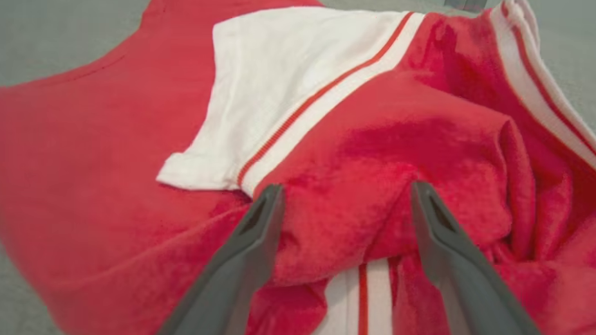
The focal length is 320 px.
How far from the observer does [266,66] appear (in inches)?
7.26

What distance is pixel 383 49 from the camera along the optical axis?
0.16m

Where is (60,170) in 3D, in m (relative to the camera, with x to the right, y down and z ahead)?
(-0.114, 0.001, 0.163)

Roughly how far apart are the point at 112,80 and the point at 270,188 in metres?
0.16

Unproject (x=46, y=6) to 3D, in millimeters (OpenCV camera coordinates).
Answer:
(-213, -137, 282)

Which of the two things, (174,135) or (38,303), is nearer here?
(38,303)

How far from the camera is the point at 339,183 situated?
0.362ft

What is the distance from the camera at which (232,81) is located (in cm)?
18.9

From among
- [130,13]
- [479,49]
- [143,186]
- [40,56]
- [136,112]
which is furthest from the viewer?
[130,13]

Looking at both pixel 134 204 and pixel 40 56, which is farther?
pixel 40 56

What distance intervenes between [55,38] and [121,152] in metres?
0.15

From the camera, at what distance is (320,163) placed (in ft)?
0.37

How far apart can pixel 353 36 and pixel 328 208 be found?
10.6 centimetres

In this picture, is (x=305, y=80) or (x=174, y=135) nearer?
(x=305, y=80)

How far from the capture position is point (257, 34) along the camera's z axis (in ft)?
0.67

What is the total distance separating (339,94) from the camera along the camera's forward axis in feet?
0.44

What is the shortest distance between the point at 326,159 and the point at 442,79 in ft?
0.26

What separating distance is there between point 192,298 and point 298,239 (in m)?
0.04

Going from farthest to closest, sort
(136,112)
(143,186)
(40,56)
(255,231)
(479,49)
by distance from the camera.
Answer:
(40,56) > (136,112) > (143,186) > (479,49) > (255,231)

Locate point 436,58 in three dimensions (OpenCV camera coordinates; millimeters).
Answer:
(68, -54, 149)

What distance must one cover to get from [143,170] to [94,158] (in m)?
0.03

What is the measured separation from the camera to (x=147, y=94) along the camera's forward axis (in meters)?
0.20

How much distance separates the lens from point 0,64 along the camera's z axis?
0.23 meters
